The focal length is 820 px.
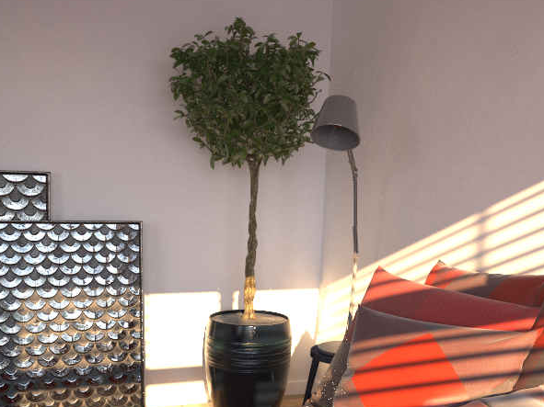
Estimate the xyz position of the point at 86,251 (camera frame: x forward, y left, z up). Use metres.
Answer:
(3.99, 0.89, -0.23)

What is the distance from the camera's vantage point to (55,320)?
12.9 ft

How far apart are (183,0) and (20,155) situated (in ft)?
3.71

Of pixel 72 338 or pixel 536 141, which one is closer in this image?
pixel 536 141

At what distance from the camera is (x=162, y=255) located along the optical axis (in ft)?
14.2

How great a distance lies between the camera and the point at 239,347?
3.92m

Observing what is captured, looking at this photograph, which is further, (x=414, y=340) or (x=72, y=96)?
(x=72, y=96)

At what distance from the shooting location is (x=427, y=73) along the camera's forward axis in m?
3.64

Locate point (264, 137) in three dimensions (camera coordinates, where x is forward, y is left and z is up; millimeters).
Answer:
(3936, 33, 314)

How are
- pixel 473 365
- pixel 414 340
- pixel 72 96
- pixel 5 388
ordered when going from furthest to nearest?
pixel 72 96 → pixel 5 388 → pixel 414 340 → pixel 473 365

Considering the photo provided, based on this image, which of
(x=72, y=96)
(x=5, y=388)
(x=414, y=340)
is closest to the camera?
(x=414, y=340)

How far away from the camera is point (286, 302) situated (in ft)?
15.1

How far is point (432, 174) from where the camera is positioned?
3.59 m

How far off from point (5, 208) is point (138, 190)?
2.16 feet

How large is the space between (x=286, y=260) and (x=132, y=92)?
1234mm

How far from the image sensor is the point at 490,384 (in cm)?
222

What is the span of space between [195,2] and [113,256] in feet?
4.50

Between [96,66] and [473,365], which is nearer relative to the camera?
[473,365]

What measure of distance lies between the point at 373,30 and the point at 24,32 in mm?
1679

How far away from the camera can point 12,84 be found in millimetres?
3995

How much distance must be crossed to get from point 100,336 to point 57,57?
137cm

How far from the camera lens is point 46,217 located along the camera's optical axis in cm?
400

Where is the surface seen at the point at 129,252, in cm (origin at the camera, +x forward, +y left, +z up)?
(407, 70, -24)
